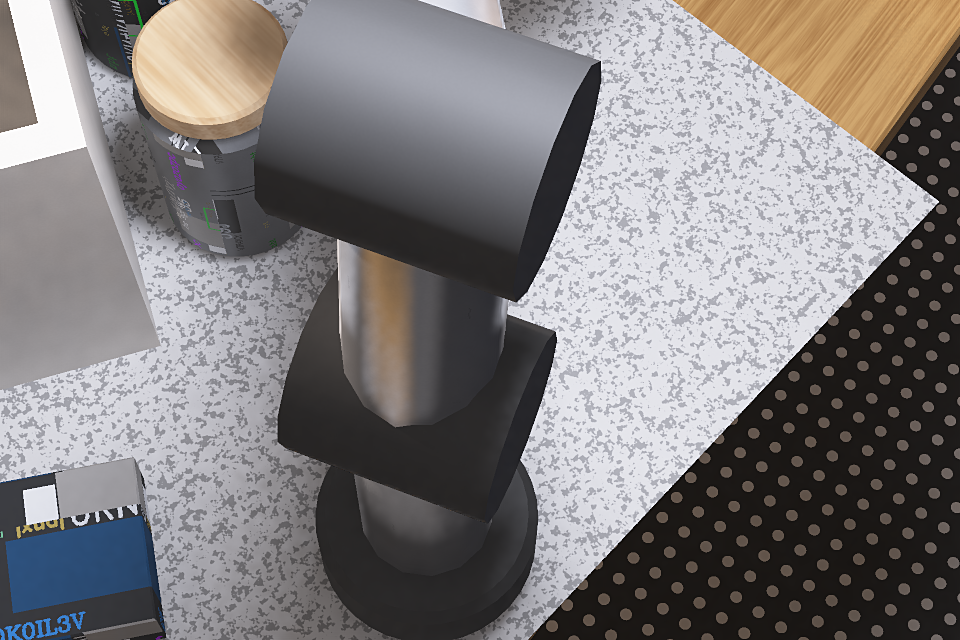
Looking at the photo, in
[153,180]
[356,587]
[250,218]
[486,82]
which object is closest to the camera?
[486,82]

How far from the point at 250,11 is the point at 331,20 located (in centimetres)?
26.6

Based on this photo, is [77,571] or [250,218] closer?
[77,571]

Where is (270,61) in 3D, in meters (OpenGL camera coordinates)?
(-0.081, 0.100, -0.716)

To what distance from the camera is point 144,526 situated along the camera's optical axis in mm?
734

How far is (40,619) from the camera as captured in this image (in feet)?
2.342

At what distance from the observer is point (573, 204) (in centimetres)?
82.1

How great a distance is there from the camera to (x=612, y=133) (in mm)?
837

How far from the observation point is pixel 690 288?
805mm

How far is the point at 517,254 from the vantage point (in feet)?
1.517

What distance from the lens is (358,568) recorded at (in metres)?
0.715

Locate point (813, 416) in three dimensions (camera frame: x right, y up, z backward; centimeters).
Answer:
(30.8, -8.9, -171.3)

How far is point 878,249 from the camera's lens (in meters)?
0.813

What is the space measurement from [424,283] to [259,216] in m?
0.280

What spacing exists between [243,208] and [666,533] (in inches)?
38.13

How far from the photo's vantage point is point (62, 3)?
76.8 centimetres

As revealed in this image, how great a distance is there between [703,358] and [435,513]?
18.8 cm

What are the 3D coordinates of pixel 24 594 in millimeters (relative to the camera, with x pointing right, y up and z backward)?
(-176, -106, -718)

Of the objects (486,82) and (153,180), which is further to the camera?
(153,180)

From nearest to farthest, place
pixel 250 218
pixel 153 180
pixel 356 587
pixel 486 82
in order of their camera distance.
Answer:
pixel 486 82 → pixel 356 587 → pixel 250 218 → pixel 153 180

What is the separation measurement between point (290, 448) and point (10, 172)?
13.8cm

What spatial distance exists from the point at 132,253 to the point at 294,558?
0.467ft

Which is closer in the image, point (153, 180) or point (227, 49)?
point (227, 49)
